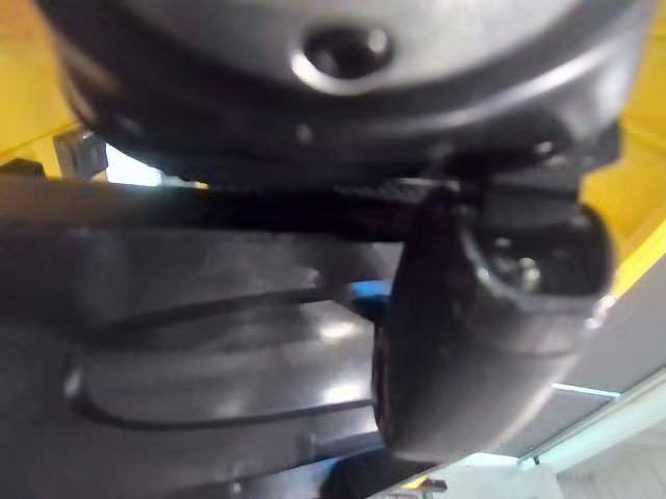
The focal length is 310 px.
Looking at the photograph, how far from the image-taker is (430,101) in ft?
0.150

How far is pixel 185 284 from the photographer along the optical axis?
2.78 inches

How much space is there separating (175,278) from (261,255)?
0.065ft

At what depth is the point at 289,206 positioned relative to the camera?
72 millimetres

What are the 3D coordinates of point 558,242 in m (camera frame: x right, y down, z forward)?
(0.036, -0.004, 0.053)

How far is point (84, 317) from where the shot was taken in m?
0.068

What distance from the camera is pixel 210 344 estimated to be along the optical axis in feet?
0.267

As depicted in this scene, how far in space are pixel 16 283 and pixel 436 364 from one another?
0.084 meters

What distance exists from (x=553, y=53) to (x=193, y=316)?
0.085 meters

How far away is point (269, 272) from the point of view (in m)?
0.074

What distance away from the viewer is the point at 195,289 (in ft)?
0.237

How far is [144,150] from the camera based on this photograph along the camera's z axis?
5.3 centimetres

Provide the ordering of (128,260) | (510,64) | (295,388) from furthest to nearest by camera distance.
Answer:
(295,388)
(128,260)
(510,64)

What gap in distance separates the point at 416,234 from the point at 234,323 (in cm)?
5.2

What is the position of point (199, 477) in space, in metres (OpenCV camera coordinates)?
(-0.050, 0.072, 0.105)

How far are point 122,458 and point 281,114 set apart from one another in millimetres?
106

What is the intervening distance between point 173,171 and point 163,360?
4.9 cm

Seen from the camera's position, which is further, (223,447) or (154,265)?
(223,447)

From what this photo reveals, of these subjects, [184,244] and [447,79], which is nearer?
[447,79]

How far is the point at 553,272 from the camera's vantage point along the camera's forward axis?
5.1 cm

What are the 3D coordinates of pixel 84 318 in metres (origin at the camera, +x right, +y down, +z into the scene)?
(-0.058, 0.012, 0.068)

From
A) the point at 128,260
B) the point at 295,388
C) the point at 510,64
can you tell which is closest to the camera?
the point at 510,64
